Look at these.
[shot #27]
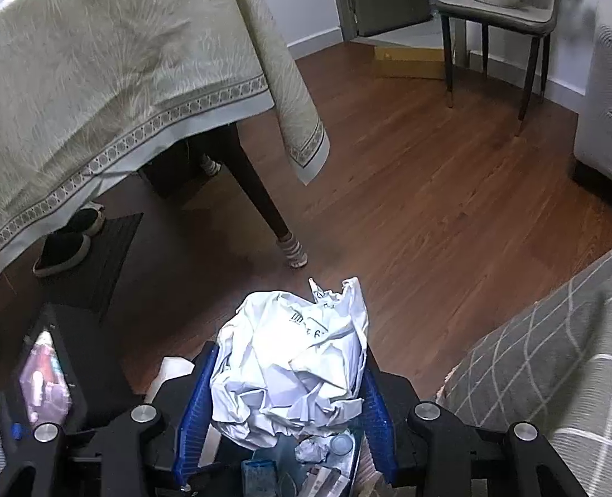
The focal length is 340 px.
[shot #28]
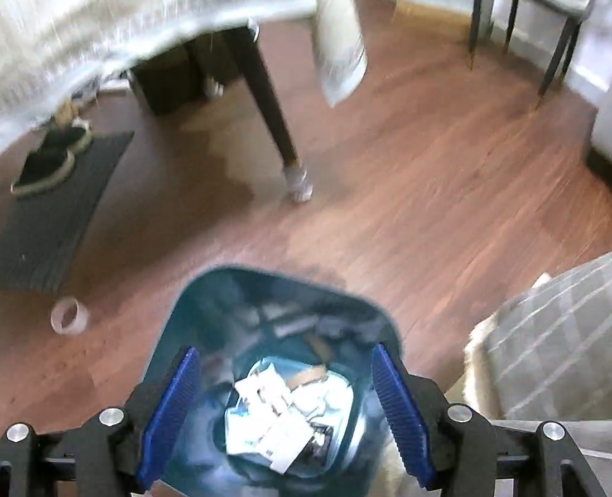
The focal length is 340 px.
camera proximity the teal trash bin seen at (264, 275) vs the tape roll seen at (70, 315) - the teal trash bin
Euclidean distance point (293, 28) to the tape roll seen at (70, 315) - 139.5 cm
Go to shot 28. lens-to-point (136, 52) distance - 28.4 cm
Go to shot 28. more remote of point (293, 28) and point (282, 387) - point (293, 28)
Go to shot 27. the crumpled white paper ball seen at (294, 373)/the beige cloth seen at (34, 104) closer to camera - the crumpled white paper ball
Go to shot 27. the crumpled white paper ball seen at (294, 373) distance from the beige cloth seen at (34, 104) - 39.1 cm
